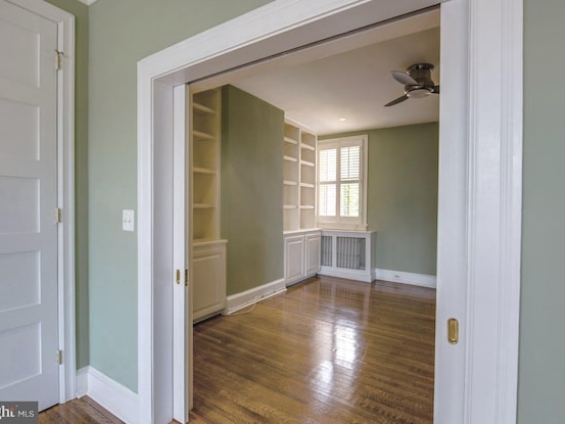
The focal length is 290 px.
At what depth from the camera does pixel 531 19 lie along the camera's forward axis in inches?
29.2

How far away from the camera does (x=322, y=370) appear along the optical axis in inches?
95.3

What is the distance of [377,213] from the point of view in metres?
5.44

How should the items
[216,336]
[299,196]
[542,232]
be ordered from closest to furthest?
1. [542,232]
2. [216,336]
3. [299,196]

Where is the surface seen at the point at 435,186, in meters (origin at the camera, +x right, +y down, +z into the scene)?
(2.60, -0.43, 4.83)

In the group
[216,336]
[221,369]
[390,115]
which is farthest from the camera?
[390,115]

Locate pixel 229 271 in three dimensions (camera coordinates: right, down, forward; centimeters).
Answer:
(-65, 74, 369)

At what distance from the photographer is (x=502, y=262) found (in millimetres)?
776

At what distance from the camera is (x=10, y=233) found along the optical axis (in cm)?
182

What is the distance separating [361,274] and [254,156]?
2883mm

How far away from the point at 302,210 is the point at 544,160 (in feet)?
16.7

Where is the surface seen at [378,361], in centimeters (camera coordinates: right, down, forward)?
(85, 132, 254)

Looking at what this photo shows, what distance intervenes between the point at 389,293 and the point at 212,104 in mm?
3740

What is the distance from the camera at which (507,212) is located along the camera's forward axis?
2.51 ft

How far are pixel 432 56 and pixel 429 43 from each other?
271mm

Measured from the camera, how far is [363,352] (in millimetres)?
2696

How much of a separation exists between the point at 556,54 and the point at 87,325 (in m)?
2.78

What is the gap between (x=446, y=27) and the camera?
0.91 meters

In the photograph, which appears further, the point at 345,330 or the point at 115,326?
the point at 345,330

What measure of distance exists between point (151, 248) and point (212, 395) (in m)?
1.21

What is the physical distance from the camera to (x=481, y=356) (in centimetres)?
80

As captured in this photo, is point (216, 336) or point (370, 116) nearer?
point (216, 336)

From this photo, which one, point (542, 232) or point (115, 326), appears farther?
point (115, 326)
